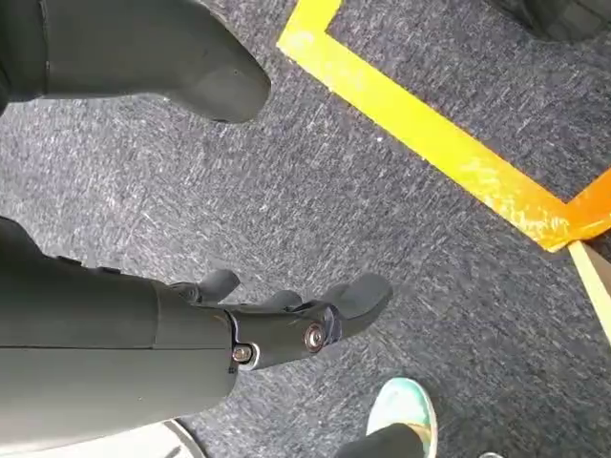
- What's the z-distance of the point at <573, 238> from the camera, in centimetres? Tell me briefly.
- About 63 cm.
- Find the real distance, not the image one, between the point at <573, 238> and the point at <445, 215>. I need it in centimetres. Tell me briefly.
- Roughly 18 cm in a straight line.
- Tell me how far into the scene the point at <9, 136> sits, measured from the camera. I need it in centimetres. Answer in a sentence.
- The point at <9, 136> sits about 114 cm away.
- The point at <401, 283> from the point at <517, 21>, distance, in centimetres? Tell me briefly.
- 45 cm or so.
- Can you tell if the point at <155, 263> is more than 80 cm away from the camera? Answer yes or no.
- yes
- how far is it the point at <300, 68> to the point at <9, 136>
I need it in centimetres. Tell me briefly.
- approx 94 cm
